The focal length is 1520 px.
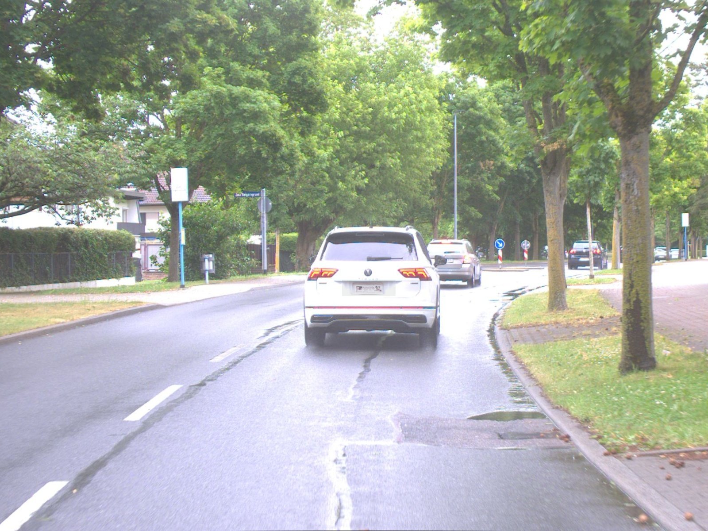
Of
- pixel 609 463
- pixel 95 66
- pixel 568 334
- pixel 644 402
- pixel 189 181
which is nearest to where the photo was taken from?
pixel 609 463

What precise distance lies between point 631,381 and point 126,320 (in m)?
14.4

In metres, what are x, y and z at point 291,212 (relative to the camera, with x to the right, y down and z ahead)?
(-2.83, -2.40, 68.65)

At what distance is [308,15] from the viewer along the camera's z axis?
47.5 m

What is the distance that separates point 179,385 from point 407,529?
774 centimetres

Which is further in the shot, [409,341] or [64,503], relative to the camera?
[409,341]

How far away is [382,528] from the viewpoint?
808cm

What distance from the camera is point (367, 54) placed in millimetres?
76378

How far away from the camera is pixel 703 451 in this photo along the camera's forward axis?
10.4m

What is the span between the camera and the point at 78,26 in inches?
1152

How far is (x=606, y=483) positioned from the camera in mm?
9876

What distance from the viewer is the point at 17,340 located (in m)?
21.2

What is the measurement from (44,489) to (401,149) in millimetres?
66980

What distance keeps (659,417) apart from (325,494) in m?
3.94

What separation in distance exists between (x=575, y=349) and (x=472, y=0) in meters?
8.27

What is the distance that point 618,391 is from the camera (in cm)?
1407

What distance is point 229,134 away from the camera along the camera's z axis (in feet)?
149

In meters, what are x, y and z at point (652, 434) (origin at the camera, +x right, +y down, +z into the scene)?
(2.25, 1.26, 11.41)

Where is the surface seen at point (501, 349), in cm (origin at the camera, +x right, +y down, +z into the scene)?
(206, 117, 2129)

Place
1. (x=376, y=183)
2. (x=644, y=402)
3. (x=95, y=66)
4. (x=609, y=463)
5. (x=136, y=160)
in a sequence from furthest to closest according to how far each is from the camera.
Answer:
(x=376, y=183)
(x=136, y=160)
(x=95, y=66)
(x=644, y=402)
(x=609, y=463)

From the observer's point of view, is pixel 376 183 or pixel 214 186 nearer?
pixel 214 186

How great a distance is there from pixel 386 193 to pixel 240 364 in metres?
59.5
